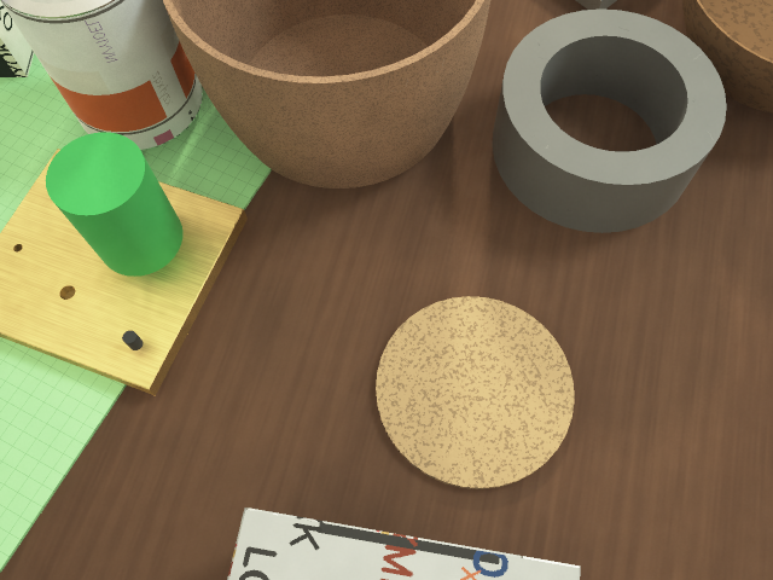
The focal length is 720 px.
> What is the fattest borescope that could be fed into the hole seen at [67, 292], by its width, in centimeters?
0.8
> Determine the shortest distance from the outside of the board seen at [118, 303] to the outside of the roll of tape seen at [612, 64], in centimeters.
14.5
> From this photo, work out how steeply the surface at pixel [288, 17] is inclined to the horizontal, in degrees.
74
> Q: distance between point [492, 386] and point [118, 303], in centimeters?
19.4
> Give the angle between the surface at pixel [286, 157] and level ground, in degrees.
80
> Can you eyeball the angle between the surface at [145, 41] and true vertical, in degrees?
0
